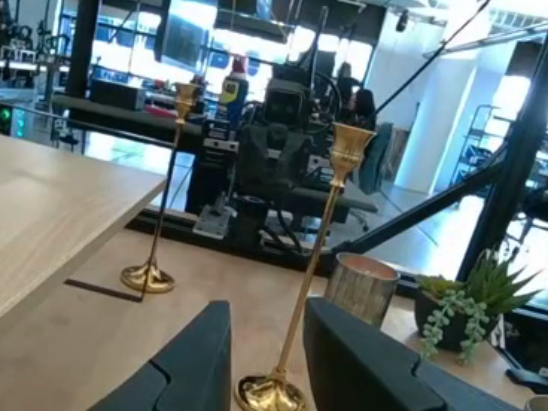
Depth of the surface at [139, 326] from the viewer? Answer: approximately 0.48 m
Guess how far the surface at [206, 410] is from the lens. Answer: approximately 0.06 m
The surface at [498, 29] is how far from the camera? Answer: approximately 4.16 m
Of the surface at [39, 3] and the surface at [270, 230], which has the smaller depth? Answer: the surface at [270, 230]
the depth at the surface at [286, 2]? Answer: approximately 4.10 m
